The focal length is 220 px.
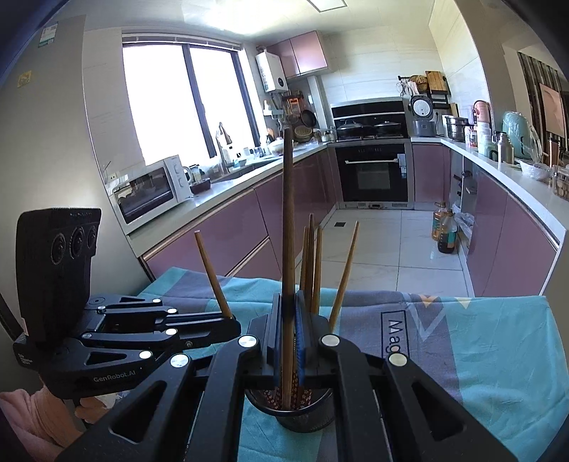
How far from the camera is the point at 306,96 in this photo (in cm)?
234.5

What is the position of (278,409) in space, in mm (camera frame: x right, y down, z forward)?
(-6, 129, 136)

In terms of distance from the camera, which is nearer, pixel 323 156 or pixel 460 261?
pixel 460 261

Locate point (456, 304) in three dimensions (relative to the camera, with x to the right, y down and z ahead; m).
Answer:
(0.259, 0.091, 0.249)

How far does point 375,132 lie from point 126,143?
2247 mm

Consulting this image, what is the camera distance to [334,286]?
4.707 ft

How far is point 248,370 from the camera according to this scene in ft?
0.208

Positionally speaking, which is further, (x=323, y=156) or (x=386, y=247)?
(x=323, y=156)

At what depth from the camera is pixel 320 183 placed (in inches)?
81.44

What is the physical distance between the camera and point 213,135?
1.692m

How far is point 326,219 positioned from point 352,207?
16.25 inches

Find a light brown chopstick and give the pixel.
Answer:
(212, 274)

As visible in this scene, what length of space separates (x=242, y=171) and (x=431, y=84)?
92.08 inches

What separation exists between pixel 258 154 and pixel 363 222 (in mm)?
1288

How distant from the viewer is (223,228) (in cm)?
98.1

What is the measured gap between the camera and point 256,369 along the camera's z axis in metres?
0.064

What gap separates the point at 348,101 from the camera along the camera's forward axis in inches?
83.37

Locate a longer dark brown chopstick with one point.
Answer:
[288,213]

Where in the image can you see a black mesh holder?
[306,416]

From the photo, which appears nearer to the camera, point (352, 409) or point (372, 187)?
point (352, 409)
